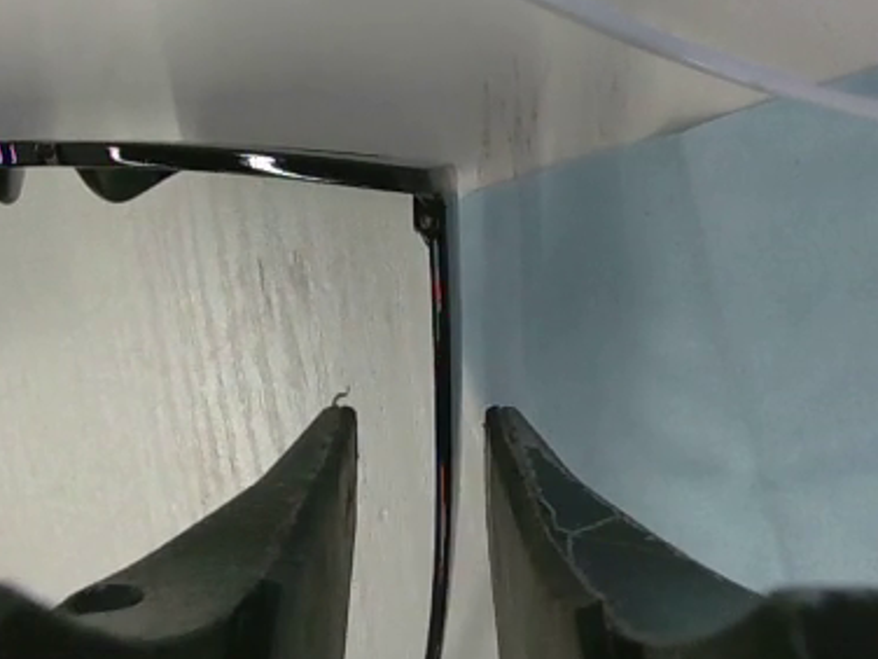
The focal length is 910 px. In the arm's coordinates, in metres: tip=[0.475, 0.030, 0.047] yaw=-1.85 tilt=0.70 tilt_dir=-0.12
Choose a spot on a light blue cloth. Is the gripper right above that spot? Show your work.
Light blue cloth: pixel (844, 351)
Spot straight below the gripper: (445, 370)
Error right in the image ~ 0.076 m
Error up in the image ~ 0.007 m
Image right, in the arm's axes = (cos(yaw), sin(yaw)) = (cos(-1.85), sin(-1.85)) = (-0.276, -0.961)
Image up, in the arm's axes = (-sin(yaw), cos(yaw)) = (0.961, -0.276)
Move = error right * image right + error up * image up = 0.076 * (-0.276, -0.961) + 0.007 * (0.961, -0.276) = (-0.014, -0.075) m
New position = tip + move = (0.475, 0.030) + (-0.014, -0.075) = (0.461, -0.045) m
Length of the move = sqrt((-0.014)**2 + (-0.075)**2) = 0.076 m
Lined up (within 0.02 m)? 0.076 >= 0.02, so no
